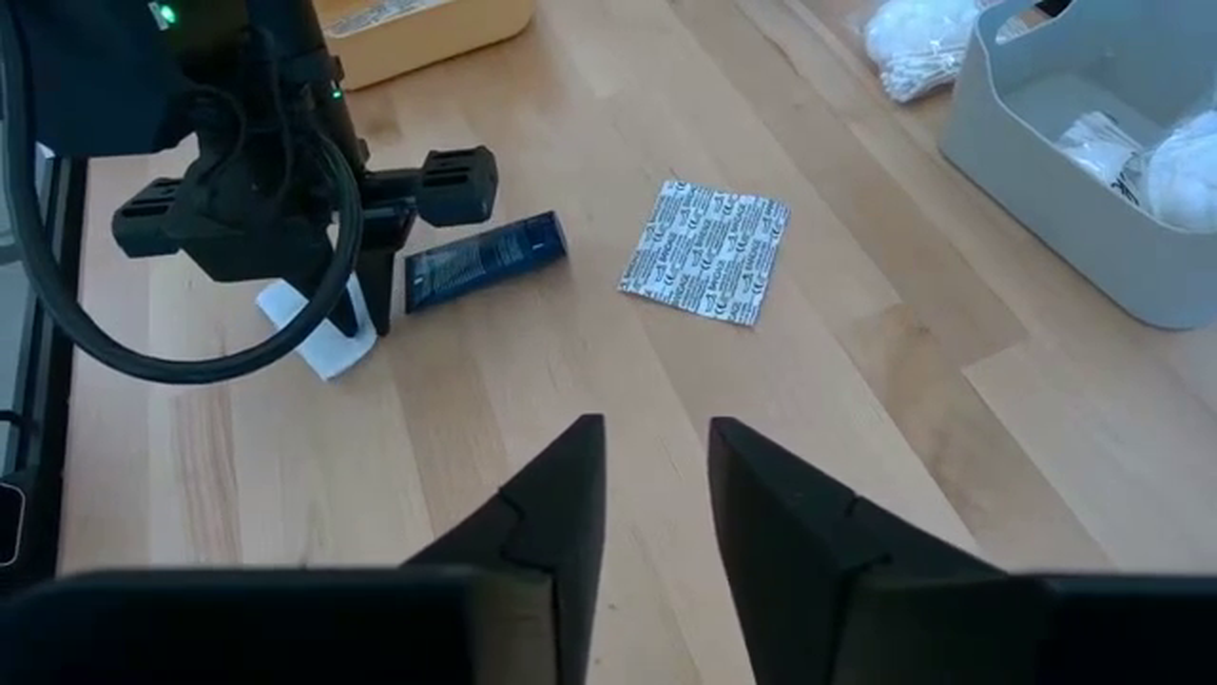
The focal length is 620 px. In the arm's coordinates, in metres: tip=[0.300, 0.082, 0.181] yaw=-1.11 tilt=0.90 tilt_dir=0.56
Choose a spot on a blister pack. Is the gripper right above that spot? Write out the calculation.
Blister pack: at (708, 255)
Where the gripper would land: (682, 603)
Error right in the picture ≈ 0.026 m
Error up in the picture ≈ 0.194 m
Picture right, in the arm's axes = (cos(yaw), sin(yaw)) = (cos(-1.11), sin(-1.11)) = (0.445, -0.896)
Picture up, in the arm's axes = (-sin(yaw), cos(yaw)) = (0.896, 0.445)
Move = error right × picture right + error up × picture up = 0.026 × (0.445, -0.896) + 0.194 × (0.896, 0.445) = (0.185, 0.063) m
Goal = tip + move = (0.300, 0.082) + (0.185, 0.063) = (0.485, 0.145) m
Length of the move = √(0.185² + 0.063²) = 0.195 m
Lined up (within 0.02 m)? 0.195 ≥ 0.02, so no
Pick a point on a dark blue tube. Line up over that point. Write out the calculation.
Dark blue tube: at (482, 257)
Where the gripper would land: (682, 603)
Error right in the picture ≈ -0.107 m
Error up in the picture ≈ 0.188 m
Picture right, in the arm's axes = (cos(yaw), sin(yaw)) = (cos(-1.11), sin(-1.11)) = (0.445, -0.896)
Picture up, in the arm's axes = (-sin(yaw), cos(yaw)) = (0.896, 0.445)
Move = error right × picture right + error up × picture up = -0.107 × (0.445, -0.896) + 0.188 × (0.896, 0.445) = (0.121, 0.180) m
Goal = tip + move = (0.300, 0.082) + (0.121, 0.180) = (0.421, 0.262) m
Length of the move = √(0.121² + 0.180²) = 0.217 m
Lined up before moving (within 0.02 m)? 0.217 ≥ 0.02, so no
